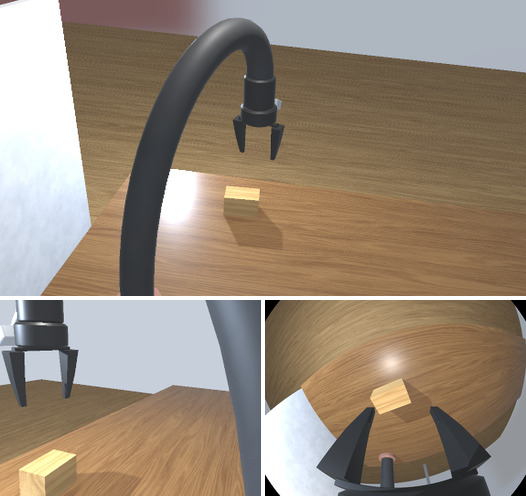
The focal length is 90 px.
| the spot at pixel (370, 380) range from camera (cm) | 25.2 |
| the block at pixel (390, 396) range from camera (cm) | 21.8 |
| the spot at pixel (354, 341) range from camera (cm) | 79.4 |
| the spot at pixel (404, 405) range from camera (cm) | 29.4 |
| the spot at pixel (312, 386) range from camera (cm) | 24.4 |
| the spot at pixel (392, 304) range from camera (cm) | 62.7 |
